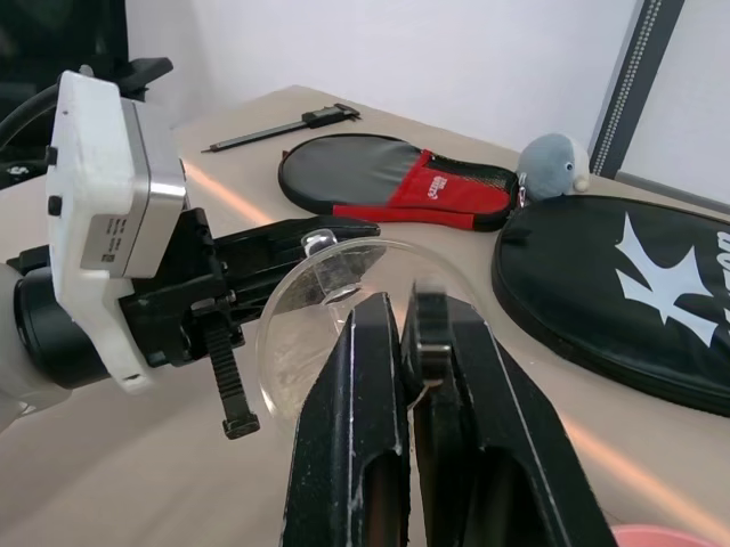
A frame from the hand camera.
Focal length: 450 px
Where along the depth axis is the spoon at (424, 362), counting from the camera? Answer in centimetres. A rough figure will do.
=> Around 6 centimetres
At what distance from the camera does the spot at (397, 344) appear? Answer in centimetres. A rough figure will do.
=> Around 8 centimetres
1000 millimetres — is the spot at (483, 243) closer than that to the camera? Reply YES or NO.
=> YES
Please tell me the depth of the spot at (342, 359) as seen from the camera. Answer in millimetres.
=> Around 72 millimetres
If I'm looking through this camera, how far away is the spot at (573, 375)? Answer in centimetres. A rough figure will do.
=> Around 32 centimetres
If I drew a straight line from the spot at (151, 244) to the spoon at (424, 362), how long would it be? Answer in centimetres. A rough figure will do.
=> Around 11 centimetres
